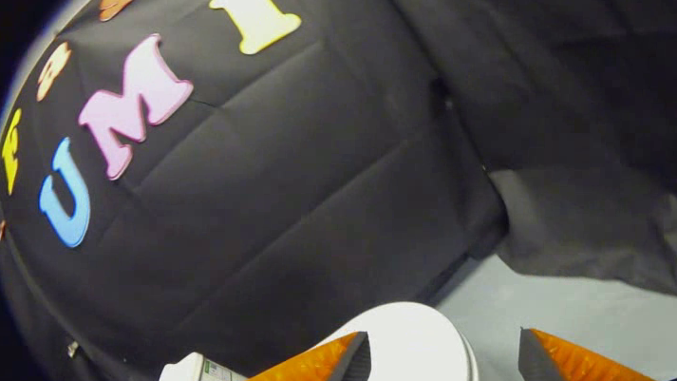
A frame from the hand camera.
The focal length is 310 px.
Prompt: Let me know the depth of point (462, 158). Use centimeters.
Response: 79.5 cm

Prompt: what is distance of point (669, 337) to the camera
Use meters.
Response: 0.252 m

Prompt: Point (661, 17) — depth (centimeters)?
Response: 18.1 cm

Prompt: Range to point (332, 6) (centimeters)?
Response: 68.7 cm

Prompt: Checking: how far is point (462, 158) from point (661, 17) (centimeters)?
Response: 64.9 cm

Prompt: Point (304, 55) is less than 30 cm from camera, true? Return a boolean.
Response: false

